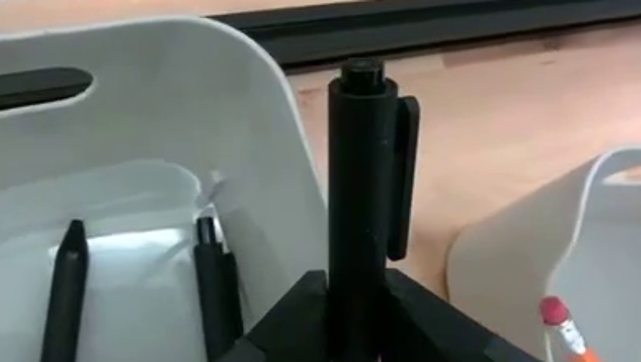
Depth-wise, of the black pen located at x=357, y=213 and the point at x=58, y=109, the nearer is the black pen located at x=357, y=213.
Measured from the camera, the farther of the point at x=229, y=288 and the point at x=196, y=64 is the point at x=229, y=288.
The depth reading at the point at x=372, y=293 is 3.7 inches.
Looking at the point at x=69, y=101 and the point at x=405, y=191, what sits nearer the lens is the point at x=405, y=191.
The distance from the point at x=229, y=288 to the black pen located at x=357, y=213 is 4.2 inches.
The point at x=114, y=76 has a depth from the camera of 5.5 inches.
